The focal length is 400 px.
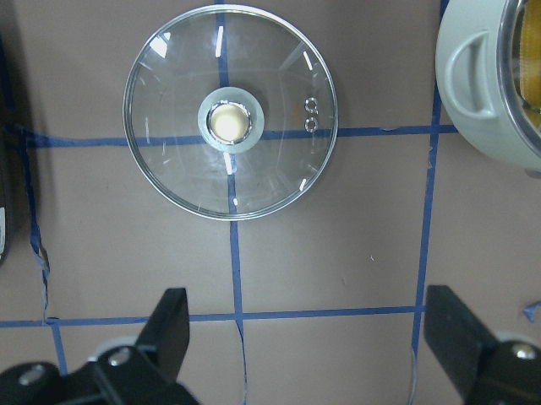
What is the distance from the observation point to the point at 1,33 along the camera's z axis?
41.3cm

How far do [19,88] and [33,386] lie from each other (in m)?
0.441

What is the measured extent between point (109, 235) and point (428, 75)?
0.418m

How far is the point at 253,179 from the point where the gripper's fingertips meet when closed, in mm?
319

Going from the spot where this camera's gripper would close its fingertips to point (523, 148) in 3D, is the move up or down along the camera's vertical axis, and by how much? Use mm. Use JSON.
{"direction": "up", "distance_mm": 85}

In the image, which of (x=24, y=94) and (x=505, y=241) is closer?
(x=24, y=94)

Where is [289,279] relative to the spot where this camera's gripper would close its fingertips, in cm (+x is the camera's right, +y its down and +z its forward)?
(0.4, 6.2, 34.9)

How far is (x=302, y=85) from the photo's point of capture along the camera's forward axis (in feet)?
1.447

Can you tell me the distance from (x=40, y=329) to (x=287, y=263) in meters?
0.336

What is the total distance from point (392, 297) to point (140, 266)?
0.327 metres

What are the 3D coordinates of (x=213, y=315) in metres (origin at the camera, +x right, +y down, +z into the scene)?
(-0.084, 0.151, 0.518)

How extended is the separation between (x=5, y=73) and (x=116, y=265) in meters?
0.246

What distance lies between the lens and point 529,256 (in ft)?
1.671

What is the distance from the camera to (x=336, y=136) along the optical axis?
1.505ft

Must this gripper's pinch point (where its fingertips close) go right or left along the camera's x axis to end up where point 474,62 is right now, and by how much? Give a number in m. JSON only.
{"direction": "right", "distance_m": 0.153}

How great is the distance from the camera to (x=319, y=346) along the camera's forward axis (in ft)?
1.761

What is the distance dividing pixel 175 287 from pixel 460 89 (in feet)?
1.313

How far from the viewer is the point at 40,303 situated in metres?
0.503

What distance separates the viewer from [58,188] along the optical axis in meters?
0.463

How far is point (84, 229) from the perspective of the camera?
478 mm

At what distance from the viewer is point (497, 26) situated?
0.303 meters

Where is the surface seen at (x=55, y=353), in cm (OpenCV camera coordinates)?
(-29.6, 20.3, 52.6)

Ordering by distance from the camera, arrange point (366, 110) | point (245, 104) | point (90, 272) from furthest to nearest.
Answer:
point (90, 272), point (366, 110), point (245, 104)

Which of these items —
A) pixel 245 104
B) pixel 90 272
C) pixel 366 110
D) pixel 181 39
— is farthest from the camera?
pixel 90 272

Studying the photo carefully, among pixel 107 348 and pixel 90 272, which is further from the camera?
pixel 107 348

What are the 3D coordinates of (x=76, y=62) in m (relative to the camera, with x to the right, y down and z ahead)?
(-0.216, -0.150, 0.424)

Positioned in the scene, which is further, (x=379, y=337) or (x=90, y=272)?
(x=379, y=337)
